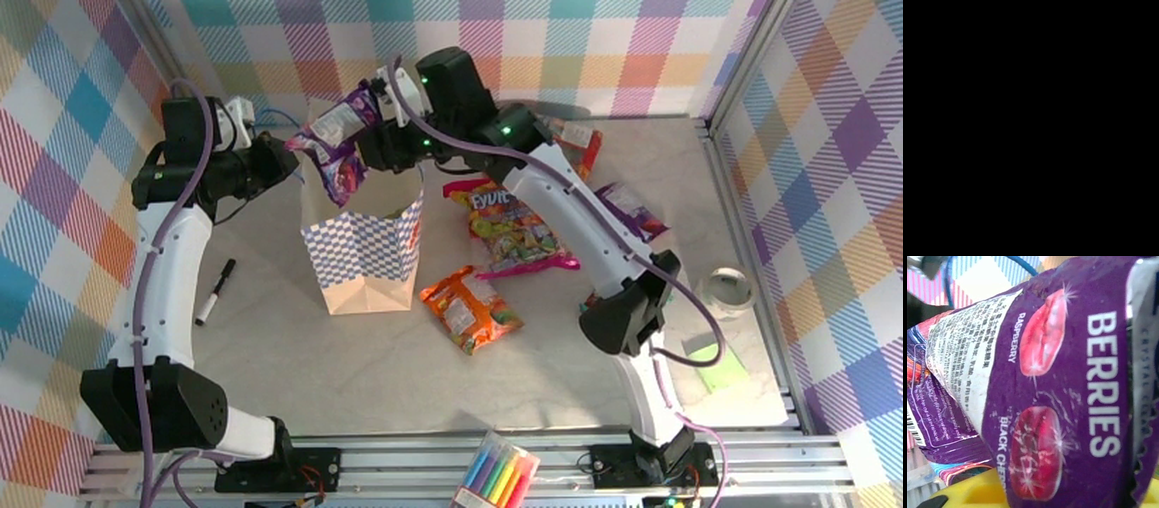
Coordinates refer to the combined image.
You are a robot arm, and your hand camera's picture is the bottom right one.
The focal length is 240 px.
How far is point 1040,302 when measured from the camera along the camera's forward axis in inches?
2.32

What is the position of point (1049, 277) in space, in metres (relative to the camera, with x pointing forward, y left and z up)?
(0.061, -0.004, 0.027)

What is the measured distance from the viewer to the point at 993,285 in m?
0.520

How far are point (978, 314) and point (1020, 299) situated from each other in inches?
0.63

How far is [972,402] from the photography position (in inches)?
2.54

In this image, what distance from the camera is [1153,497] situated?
0.060 meters

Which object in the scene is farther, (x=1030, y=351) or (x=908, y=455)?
(x=908, y=455)

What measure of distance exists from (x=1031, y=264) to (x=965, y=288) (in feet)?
0.517

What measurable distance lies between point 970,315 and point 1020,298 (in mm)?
20

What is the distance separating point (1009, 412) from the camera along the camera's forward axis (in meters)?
0.057

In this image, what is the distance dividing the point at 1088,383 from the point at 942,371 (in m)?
0.050

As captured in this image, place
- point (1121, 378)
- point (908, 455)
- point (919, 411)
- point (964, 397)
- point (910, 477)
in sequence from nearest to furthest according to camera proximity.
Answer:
point (1121, 378) < point (964, 397) < point (919, 411) < point (910, 477) < point (908, 455)

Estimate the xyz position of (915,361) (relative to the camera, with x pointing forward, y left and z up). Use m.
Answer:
(0.105, 0.049, 0.009)

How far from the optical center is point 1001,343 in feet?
0.206

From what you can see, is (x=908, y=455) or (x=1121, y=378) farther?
(x=908, y=455)

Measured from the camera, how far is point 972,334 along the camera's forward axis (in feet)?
0.234

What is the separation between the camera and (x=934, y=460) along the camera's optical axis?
0.334 ft
